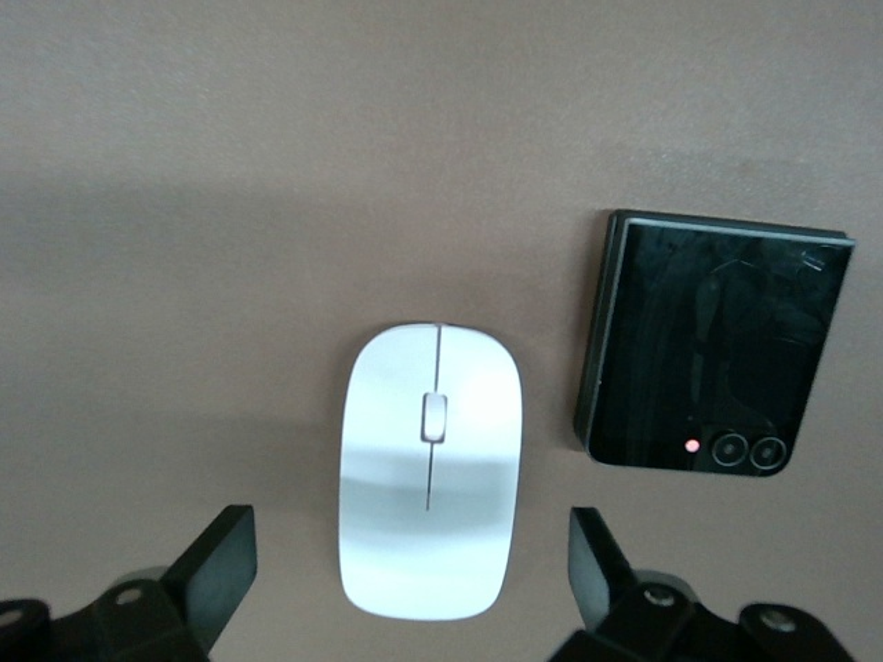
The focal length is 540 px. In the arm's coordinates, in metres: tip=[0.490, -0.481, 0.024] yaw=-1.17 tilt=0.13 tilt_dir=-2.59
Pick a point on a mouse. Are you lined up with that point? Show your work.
Mouse: at (431, 470)
Spot straight below the gripper: (413, 527)
Gap right in the picture ≈ 0.006 m
Gap up in the picture ≈ 0.020 m
Picture right, in the arm's axes = (cos(yaw), sin(yaw)) = (cos(-1.17), sin(-1.17)) = (0.390, -0.921)
Picture up, in the arm's axes = (-sin(yaw), cos(yaw)) = (0.921, 0.390)
Move = gap right × picture right + gap up × picture up = 0.006 × (0.390, -0.921) + 0.020 × (0.921, 0.390) = (0.021, 0.002) m
Goal = tip + move = (0.490, -0.481) + (0.021, 0.002) = (0.511, -0.479) m
Distance to move = √(0.021² + 0.002²) = 0.021 m
Lined up (within 0.02 m)? 0.021 ≥ 0.02, so no
